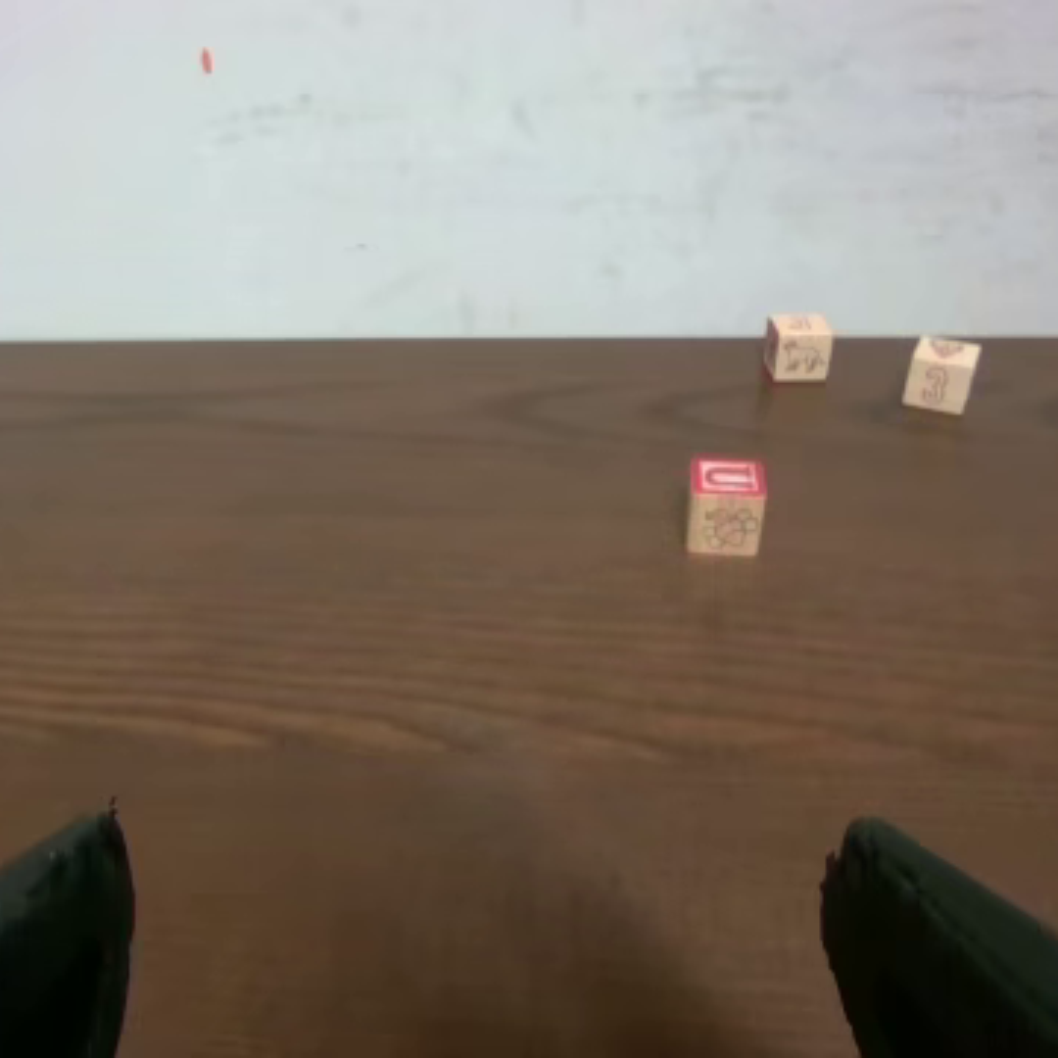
Does the small cream-white wooden ladybird cube located at (724, 480) have a width below 1.3cm? (Y/N) Answer: N
Without touching the camera, which way should the small cream-white wooden ladybird cube located at (724, 480) be moved sideways so that it's centred horizontally in the frame? Answer: left
